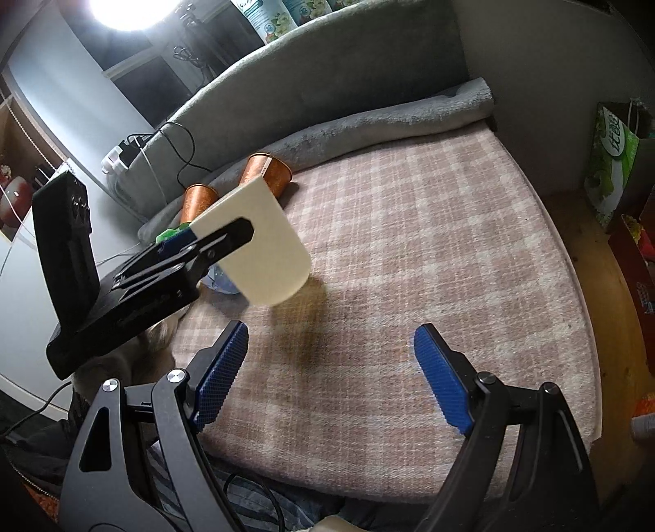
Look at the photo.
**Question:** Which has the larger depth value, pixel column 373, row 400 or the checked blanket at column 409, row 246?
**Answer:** checked blanket at column 409, row 246

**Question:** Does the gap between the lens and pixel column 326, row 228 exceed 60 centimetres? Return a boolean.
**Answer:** false

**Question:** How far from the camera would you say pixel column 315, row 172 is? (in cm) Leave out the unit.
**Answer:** 36.1

